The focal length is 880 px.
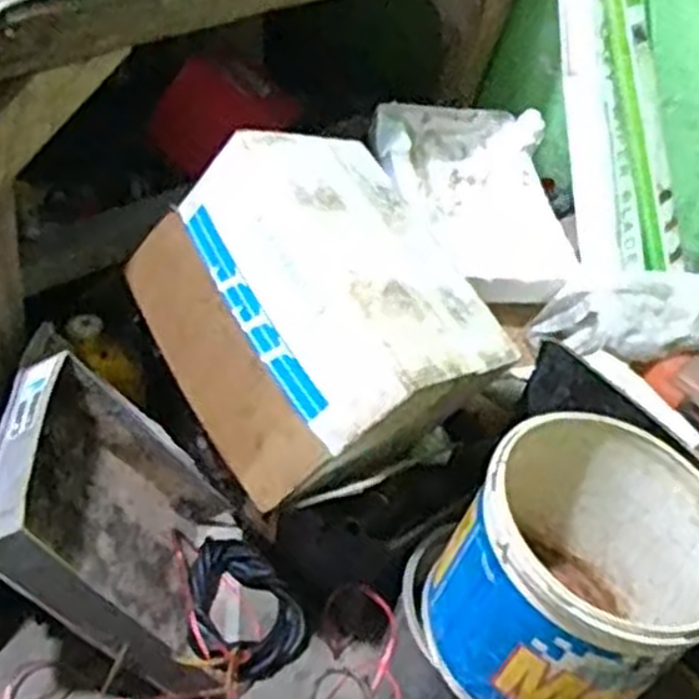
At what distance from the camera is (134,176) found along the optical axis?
1029 millimetres

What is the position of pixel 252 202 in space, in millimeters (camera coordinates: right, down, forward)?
(-81, -122, 726)

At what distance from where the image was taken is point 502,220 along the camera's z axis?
1016 millimetres

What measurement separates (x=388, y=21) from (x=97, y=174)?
1.343 feet

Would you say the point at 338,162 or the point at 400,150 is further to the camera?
the point at 400,150

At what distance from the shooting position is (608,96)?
3.034 feet

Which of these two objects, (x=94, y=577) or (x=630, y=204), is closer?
(x=94, y=577)

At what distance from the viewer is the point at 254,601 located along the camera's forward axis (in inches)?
37.29

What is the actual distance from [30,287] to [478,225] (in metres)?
0.493

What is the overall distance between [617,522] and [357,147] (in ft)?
1.337

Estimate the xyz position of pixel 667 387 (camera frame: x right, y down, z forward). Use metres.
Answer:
(0.316, 0.036, 0.933)

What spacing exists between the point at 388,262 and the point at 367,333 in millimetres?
88

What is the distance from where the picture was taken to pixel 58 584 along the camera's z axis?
709mm

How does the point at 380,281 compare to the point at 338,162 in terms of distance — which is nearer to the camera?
the point at 380,281

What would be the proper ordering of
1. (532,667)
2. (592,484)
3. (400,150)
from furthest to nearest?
(400,150), (592,484), (532,667)

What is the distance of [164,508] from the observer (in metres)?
0.942

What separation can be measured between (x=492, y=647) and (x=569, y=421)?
180mm

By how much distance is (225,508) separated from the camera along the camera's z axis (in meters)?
0.999

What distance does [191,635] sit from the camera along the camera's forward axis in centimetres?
90.3

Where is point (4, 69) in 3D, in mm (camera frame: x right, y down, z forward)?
(-254, -206, 616)

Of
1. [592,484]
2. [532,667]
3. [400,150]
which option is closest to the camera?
[532,667]

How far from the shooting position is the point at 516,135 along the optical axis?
3.357ft

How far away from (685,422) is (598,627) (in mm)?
314
